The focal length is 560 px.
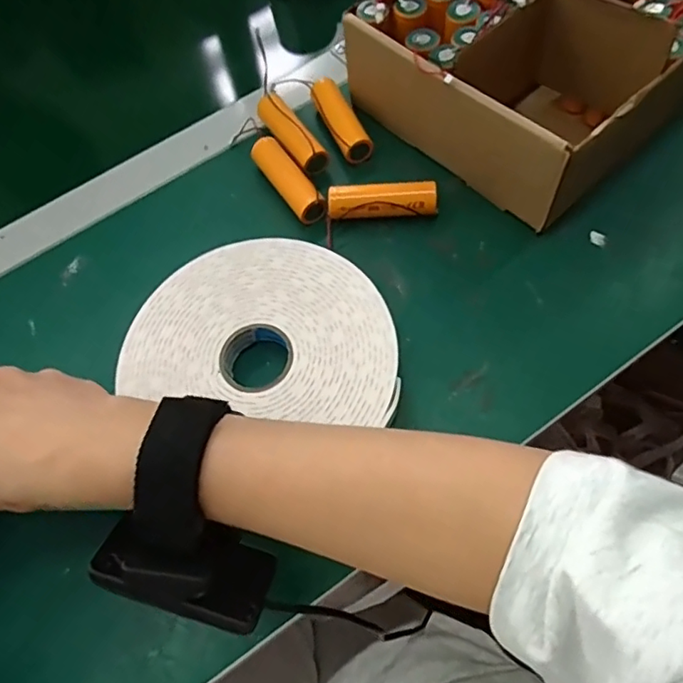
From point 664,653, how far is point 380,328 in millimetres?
210

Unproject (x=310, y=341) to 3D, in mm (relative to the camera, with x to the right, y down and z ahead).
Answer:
(-18, 0, 326)

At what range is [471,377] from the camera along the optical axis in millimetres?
328

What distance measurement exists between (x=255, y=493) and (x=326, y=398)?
0.111m

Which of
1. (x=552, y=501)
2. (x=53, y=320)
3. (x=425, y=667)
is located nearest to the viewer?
(x=552, y=501)

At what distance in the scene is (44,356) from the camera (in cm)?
37.0

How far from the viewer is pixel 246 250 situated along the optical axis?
1.173ft

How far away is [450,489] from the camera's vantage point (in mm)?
191

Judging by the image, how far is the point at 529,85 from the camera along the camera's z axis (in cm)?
42.0

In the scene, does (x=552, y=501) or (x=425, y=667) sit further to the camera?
(x=425, y=667)

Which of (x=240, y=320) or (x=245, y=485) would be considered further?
(x=240, y=320)

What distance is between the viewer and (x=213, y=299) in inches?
13.57

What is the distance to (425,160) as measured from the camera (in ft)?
1.319

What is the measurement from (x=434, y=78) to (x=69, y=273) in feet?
0.898

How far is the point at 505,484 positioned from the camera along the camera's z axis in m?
0.191

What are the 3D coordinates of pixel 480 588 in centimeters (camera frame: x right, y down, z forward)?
(4.7, 8.2, 18.6)

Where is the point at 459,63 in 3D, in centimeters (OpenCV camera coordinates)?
(7.2, -16.9, 33.9)

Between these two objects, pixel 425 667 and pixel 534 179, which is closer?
pixel 534 179

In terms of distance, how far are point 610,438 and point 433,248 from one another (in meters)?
0.594

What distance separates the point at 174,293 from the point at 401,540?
8.79 inches

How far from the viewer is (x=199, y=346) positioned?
13.04 inches

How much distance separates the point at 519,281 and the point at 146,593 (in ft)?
0.890

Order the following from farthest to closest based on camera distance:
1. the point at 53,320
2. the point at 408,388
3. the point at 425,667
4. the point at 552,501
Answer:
1. the point at 425,667
2. the point at 53,320
3. the point at 408,388
4. the point at 552,501
